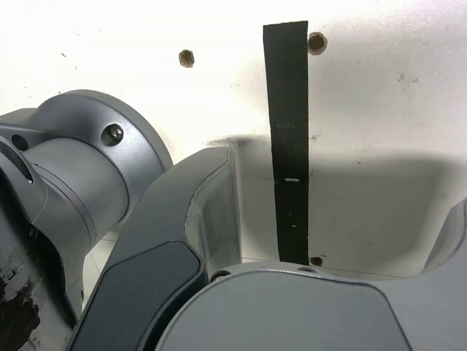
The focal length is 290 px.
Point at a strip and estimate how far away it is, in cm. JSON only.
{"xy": [284, 40], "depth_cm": 13.0}
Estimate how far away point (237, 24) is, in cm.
13.1
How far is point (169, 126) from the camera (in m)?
0.169
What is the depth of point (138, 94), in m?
0.164
